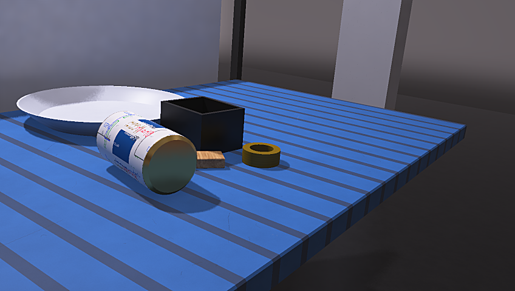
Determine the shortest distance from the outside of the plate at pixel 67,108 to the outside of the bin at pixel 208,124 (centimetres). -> 1.1 cm.
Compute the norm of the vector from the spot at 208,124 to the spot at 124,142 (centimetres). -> 13.7 cm.
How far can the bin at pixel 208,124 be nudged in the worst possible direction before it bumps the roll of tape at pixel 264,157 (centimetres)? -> 2.9 cm.
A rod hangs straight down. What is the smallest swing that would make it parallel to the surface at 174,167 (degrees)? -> 0°.
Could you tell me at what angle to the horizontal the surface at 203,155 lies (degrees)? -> 0°.
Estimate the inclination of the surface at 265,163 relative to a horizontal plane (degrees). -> 90°.
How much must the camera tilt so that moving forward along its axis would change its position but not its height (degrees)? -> 17°.
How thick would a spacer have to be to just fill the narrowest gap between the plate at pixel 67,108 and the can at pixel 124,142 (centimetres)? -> 6.7 cm.
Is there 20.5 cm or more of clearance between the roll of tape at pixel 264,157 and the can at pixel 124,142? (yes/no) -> No.
